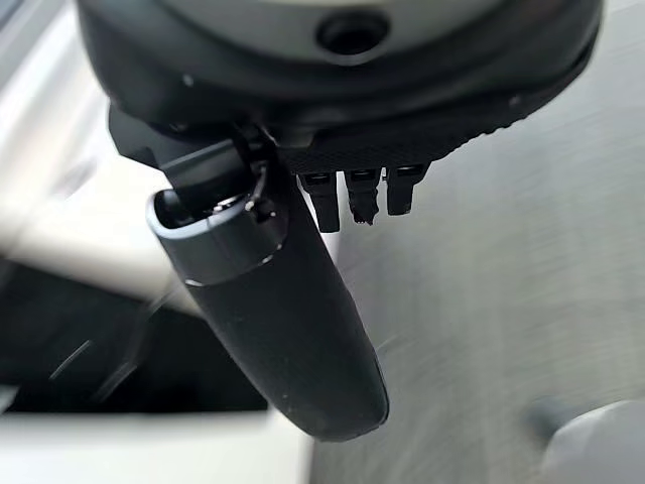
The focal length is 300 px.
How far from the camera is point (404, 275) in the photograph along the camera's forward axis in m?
0.643

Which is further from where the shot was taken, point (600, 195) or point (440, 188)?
point (440, 188)

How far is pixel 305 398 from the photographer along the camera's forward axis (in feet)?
0.231

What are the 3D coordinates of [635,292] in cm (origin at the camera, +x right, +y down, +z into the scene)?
(44.8, 5.8, 43.0)

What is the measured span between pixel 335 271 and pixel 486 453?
52.7cm

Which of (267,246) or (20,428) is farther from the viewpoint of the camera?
(20,428)

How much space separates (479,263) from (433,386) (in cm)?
23.7

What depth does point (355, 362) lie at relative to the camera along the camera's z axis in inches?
2.84

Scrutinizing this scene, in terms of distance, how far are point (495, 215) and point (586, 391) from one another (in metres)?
0.317

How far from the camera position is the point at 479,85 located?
47 millimetres

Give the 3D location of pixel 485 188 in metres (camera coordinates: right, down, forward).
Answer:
(0.335, -0.131, 0.625)

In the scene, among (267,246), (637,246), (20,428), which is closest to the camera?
(267,246)

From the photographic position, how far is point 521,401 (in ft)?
1.464

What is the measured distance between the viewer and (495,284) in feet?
1.767

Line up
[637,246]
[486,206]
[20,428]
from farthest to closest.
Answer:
[486,206], [637,246], [20,428]

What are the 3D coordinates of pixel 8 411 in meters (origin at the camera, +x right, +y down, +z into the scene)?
(-0.234, 0.120, 0.224)

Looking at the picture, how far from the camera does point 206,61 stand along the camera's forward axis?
0.042 m

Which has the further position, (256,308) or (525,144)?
(525,144)

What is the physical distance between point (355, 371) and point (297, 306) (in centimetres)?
2.5

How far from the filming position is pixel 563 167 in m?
0.554

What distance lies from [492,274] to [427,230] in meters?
0.160

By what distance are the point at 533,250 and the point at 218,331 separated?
1.987 ft

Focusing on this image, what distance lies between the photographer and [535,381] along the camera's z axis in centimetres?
44.9
